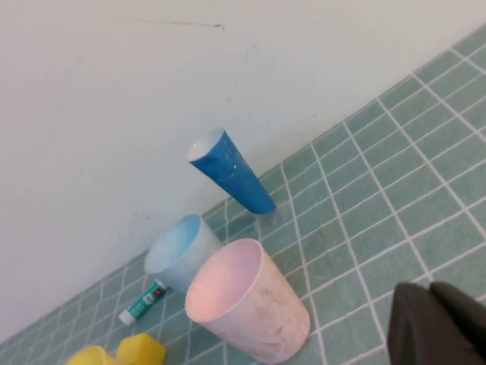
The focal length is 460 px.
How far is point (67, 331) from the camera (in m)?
0.603
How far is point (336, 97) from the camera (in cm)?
52.5
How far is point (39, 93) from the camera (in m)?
0.497
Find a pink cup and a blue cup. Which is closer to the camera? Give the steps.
Pink cup: at (245, 312), depth ≈ 31.1 cm
Blue cup: at (215, 155), depth ≈ 42.0 cm
Depths: 31.1 < 42.0
Answer: pink cup
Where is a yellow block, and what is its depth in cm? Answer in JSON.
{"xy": [139, 349], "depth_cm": 40.7}
